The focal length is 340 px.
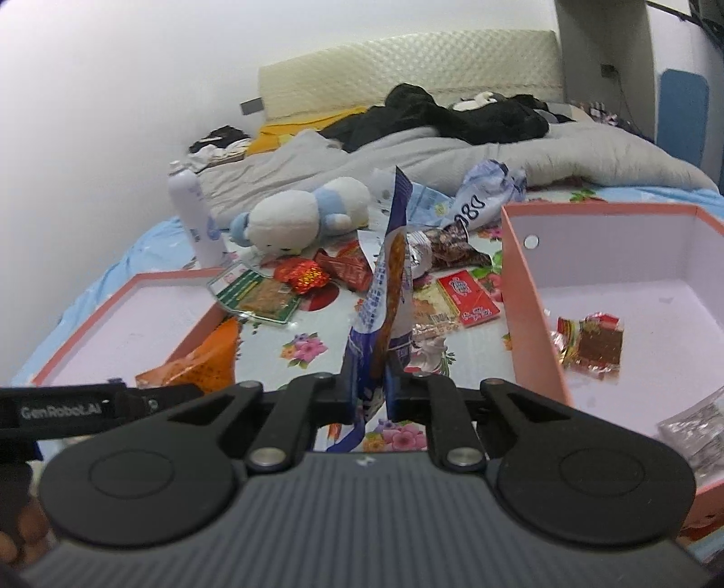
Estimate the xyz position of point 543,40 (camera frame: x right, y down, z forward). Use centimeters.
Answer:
(101.5, -138.5, 136.2)

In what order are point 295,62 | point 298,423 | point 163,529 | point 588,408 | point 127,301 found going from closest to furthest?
point 163,529 → point 298,423 → point 588,408 → point 127,301 → point 295,62

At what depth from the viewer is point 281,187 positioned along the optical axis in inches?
29.19

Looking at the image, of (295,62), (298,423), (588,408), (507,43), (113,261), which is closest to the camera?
(298,423)

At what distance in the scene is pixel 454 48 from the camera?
1.499 metres

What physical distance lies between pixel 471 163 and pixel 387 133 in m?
0.325

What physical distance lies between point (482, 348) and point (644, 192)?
620 millimetres

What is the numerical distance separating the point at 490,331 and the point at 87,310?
82.7 cm

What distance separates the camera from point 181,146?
1691mm

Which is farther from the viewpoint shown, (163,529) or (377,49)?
(377,49)

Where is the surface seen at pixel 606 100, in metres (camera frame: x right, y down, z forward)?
(1.469, -1.114, 1.451)

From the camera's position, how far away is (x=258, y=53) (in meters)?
1.691

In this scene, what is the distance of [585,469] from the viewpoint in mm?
45

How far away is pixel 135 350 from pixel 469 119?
0.933 metres

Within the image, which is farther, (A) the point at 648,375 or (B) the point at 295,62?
(B) the point at 295,62

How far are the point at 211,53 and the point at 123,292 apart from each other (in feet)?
6.472

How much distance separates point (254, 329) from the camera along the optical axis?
1.433 feet

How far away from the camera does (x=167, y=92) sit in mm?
1493

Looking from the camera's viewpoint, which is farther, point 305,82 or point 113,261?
point 305,82

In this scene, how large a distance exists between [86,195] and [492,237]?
1578mm

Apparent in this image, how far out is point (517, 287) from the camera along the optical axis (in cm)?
28.9

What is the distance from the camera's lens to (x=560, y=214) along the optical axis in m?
0.345

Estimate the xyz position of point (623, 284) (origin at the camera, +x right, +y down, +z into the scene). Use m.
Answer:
(0.345, 0.005, 0.357)
